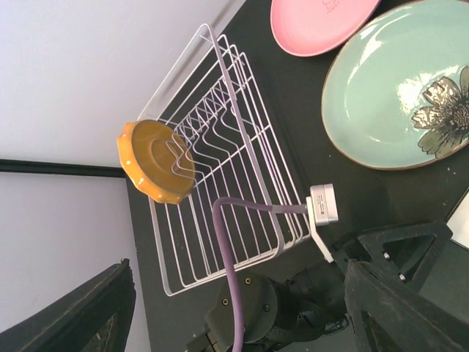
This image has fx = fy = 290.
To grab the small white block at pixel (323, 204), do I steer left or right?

right

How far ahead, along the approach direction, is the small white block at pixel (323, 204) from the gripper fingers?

approximately 18.3 cm

